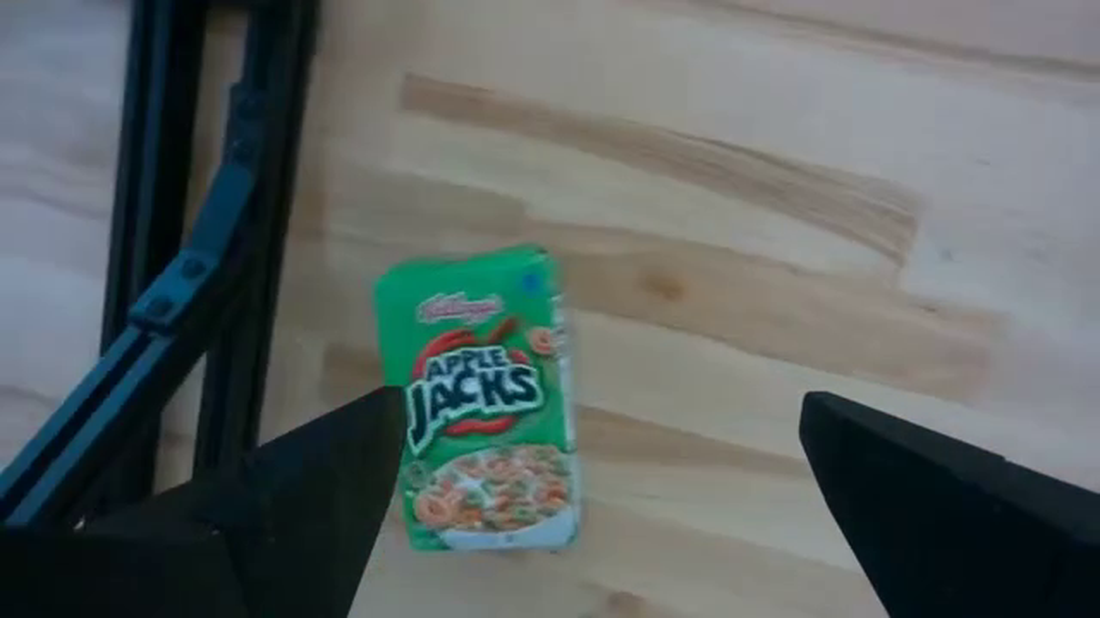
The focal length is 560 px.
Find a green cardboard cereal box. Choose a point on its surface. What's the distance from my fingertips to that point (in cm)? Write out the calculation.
Where the fingertips would meet: pixel (606, 411), depth ~ 11.0 cm
Green cardboard cereal box: pixel (471, 327), depth ~ 22.8 cm
Ahead = object depth - fingertip depth = 22.8 - 11.0 = 11.8 cm
Right of the fingertips ~ -4.4 cm
Down from the fingertips ~ -1.4 cm
Straight-line distance = sqrt(ahead**2 + right**2 + down**2) = sqrt(11.8**2 + (-4.4)**2 + (-1.4)**2) = 12.7 cm
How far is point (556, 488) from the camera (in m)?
0.23
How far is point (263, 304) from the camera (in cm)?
27.4
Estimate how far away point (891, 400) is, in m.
0.25
